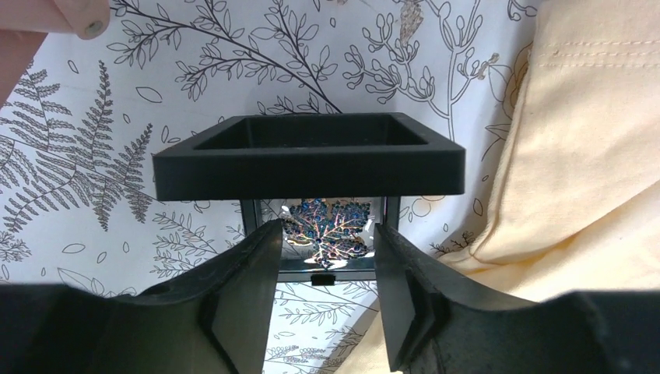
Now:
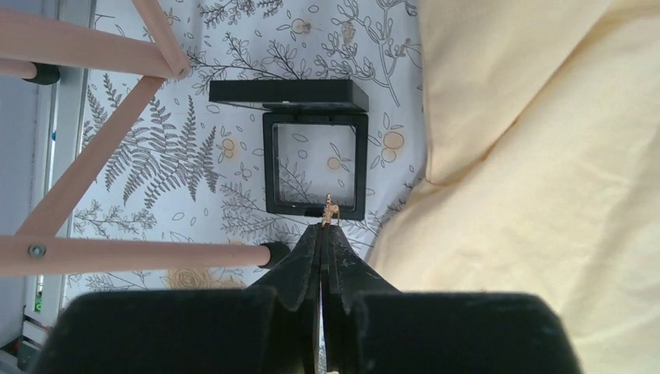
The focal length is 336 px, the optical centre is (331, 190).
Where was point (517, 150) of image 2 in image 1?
[605, 246]
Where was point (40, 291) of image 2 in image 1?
out of view
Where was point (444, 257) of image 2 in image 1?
hidden
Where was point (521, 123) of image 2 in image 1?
[622, 215]
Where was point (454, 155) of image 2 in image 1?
[522, 236]
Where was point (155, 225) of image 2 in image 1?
[27, 257]
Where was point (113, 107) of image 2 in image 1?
out of view
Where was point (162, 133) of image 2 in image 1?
[40, 117]
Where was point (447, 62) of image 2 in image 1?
[561, 117]
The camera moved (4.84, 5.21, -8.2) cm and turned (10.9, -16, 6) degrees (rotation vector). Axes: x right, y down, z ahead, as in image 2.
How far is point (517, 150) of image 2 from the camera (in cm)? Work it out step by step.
Match in image 1: (605, 246)
Lens distortion: small
Corrected for the turn = (605, 246) rotated by (-10.9, 16, -6) degrees = (851, 301)
Disparity in x = 851 - 517 = 334 px
Pixels from centre = 851 - 331 = 520 px
Depth = (focal length * move right - pixels from centre * move ahead) / disparity = (336 * 4.84 - 520 * (-8.2)) / 334 = (1626.24 - (-4264)) / 334 = 5890.24 / 334 = 17.6 cm
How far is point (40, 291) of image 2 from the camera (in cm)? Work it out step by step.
Match in image 1: out of view, so can't triangulate
Estimated depth ≈ 34.6 cm
